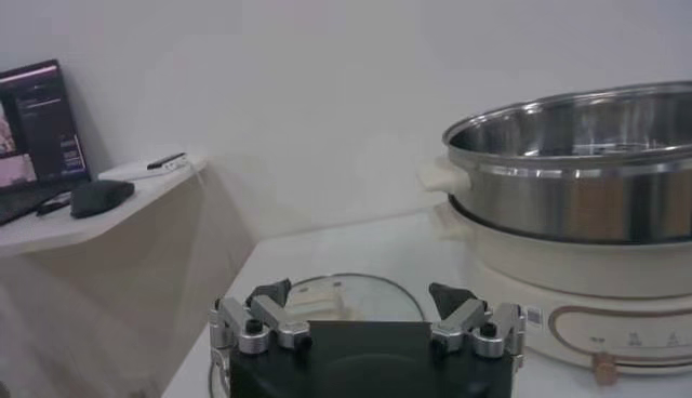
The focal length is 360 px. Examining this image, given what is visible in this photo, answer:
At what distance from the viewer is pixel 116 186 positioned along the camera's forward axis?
533 millimetres

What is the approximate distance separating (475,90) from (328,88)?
0.281m

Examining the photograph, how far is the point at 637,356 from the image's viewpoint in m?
0.315

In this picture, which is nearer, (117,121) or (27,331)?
(117,121)

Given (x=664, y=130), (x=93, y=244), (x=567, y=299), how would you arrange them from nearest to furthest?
1. (x=567, y=299)
2. (x=664, y=130)
3. (x=93, y=244)

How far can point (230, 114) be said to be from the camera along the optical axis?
0.728 m

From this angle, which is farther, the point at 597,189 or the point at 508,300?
the point at 508,300

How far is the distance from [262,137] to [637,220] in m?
0.634

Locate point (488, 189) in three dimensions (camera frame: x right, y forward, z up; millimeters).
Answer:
(134, 338, 10)

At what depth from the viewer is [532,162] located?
0.291m

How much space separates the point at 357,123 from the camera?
0.713 metres

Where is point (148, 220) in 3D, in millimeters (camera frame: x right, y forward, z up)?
(-463, 823, -46)

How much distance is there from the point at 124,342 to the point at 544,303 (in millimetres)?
1050

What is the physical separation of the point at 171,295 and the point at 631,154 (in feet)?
3.131

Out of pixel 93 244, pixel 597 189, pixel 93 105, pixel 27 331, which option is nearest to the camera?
pixel 597 189

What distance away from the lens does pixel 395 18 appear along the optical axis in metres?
0.644

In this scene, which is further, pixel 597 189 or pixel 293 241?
pixel 293 241

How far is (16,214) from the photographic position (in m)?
0.598

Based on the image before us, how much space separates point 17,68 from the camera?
2.354ft

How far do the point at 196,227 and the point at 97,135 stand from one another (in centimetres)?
28.6

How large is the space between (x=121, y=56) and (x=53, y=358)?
0.886 m

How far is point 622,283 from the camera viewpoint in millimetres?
295

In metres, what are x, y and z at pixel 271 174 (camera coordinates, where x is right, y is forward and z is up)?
(-0.163, 0.765, 0.055)
